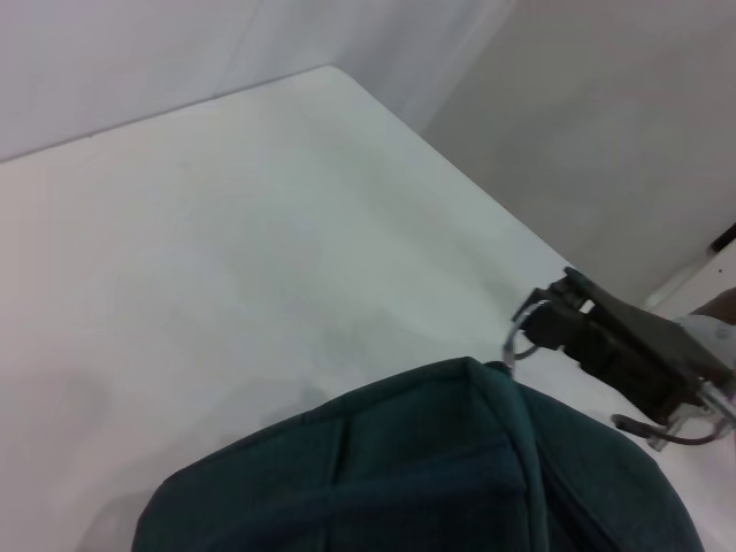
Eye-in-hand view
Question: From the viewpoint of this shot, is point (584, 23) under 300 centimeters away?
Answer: Yes.

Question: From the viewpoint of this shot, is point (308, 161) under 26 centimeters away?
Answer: No.

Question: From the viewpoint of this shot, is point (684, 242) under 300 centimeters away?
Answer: Yes.

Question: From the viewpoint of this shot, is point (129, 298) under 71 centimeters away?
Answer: Yes.

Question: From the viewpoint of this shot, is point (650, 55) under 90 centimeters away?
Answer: No.

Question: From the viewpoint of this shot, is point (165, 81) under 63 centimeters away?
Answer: Yes.

